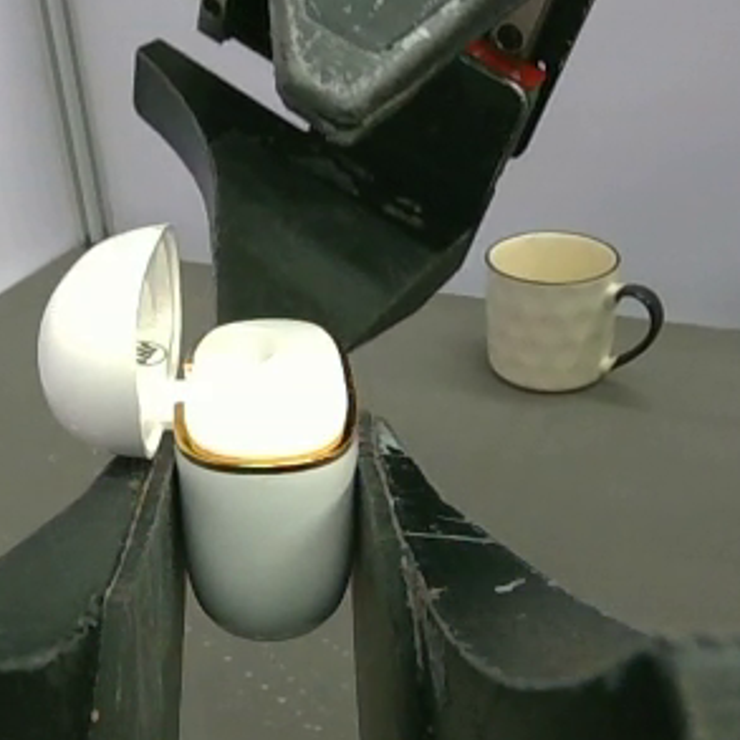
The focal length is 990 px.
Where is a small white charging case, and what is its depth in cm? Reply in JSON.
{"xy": [261, 412], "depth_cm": 11.3}
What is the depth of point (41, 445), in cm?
68.5
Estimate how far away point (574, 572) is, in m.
0.52
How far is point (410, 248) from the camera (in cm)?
22.2
